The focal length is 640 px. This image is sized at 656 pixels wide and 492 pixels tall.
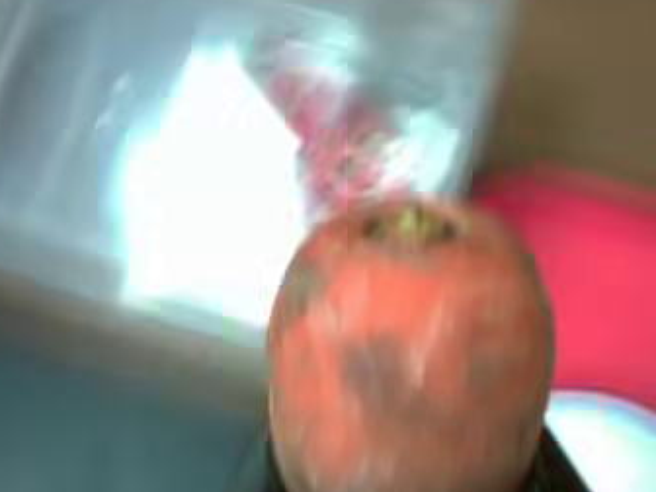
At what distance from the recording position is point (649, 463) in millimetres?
318

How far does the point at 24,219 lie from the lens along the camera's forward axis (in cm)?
43.4

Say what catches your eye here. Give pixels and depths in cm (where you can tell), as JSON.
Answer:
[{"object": "clear tub", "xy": [18, 55]}, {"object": "red wrapper", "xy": [342, 125], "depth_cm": 40.2}, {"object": "white tissue", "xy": [207, 200], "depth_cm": 41.1}, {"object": "small orange carrot", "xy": [410, 375], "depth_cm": 6.4}]

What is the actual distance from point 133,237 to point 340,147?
0.142 meters

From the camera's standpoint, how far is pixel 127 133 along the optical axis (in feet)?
1.414

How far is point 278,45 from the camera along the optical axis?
422 mm

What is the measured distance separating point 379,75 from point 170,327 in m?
0.204

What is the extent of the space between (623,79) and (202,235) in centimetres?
28.2

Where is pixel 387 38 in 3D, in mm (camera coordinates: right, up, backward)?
(40, 136, -411)

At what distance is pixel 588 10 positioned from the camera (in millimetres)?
388

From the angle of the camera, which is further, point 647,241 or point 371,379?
point 647,241

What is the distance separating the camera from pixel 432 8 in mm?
409

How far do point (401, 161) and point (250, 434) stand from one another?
18.5 centimetres

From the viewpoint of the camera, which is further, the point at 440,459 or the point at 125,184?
the point at 125,184

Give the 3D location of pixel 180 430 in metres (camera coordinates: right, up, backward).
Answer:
(-0.084, -0.107, -0.386)

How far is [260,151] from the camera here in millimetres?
409

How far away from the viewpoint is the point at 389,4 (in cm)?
41.6
